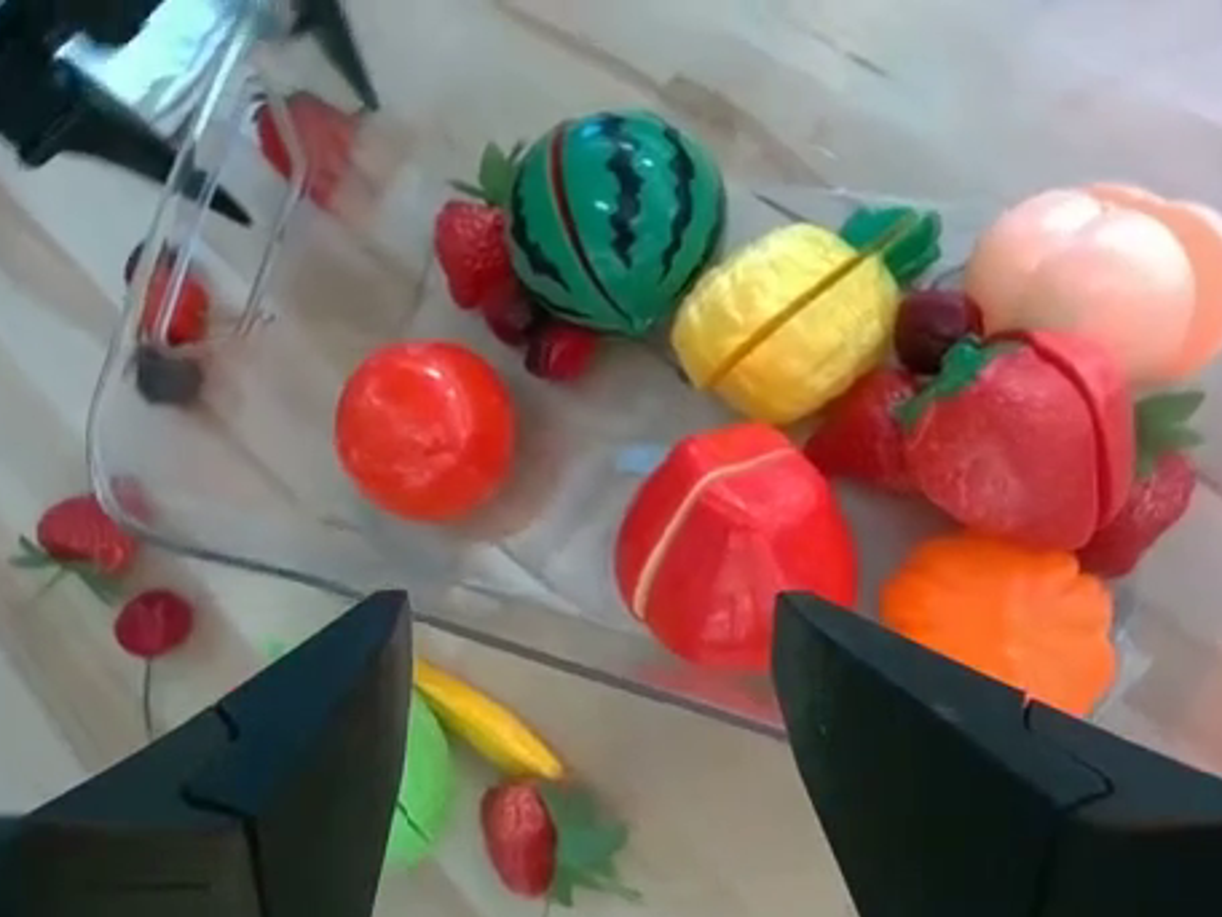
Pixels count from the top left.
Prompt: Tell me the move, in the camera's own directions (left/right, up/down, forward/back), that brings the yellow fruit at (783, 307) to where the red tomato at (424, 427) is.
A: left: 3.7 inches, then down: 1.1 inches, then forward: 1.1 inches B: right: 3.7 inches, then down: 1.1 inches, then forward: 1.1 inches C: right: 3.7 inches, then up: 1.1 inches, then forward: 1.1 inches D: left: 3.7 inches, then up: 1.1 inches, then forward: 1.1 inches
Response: A: left: 3.7 inches, then down: 1.1 inches, then forward: 1.1 inches

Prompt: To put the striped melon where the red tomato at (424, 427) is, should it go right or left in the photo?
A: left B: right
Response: A: left

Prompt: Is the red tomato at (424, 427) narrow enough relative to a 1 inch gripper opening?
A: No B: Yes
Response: A: No

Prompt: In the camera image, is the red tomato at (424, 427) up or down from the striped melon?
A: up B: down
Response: B: down

